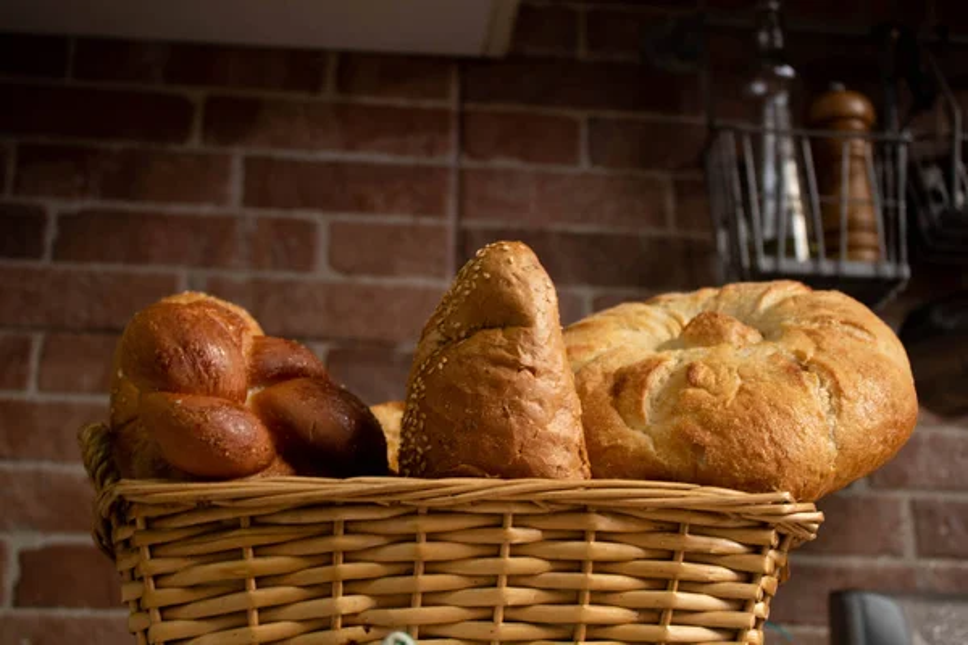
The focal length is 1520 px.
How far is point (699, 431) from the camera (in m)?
0.92
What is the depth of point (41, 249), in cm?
140.2
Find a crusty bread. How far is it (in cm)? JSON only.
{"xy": [742, 389], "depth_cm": 93.0}
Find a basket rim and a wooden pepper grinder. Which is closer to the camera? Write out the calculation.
Basket rim: at (434, 495), depth ~ 84.4 cm
Wooden pepper grinder: at (857, 176), depth ~ 134.5 cm
Compare the depths: 84.4 < 134.5
Closer to the camera: basket rim
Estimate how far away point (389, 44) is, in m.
1.45
